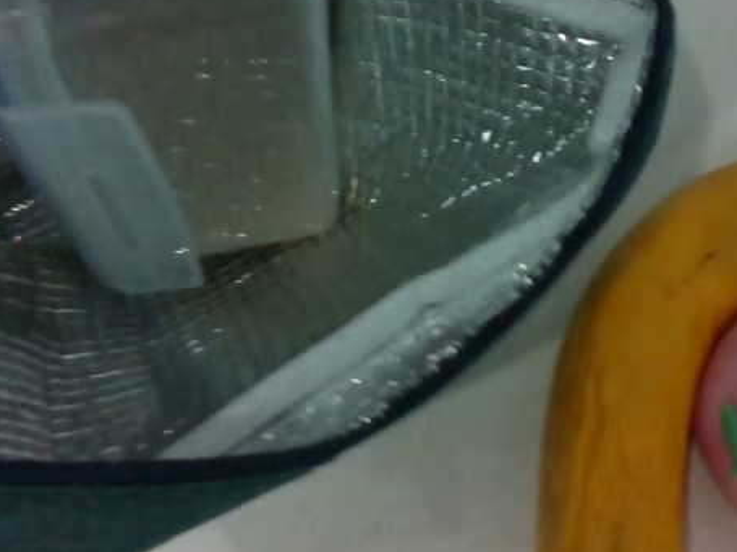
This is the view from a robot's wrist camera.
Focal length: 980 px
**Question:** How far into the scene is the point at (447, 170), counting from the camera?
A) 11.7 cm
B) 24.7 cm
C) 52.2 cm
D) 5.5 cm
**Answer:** B

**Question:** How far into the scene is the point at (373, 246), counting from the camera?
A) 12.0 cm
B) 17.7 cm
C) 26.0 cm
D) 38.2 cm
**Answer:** C

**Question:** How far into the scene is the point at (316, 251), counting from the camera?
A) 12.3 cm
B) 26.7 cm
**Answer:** B

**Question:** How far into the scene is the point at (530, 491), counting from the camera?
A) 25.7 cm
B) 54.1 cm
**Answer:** A

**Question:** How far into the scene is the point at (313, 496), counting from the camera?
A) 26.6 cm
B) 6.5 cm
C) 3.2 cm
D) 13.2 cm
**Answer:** A

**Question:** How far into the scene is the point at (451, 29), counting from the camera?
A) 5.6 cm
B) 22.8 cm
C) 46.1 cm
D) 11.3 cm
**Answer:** B

